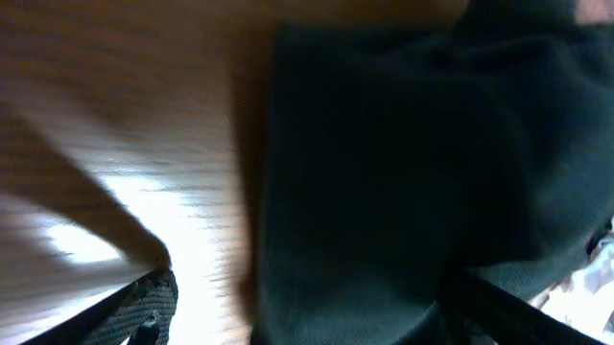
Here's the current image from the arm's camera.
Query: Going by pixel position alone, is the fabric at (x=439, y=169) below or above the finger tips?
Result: above
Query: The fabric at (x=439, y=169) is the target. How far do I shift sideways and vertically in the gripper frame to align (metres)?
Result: 0.045 right / 0.027 up
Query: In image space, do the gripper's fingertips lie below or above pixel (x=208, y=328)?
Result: above
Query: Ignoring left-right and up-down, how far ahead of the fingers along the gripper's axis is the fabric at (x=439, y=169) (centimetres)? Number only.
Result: 2.3
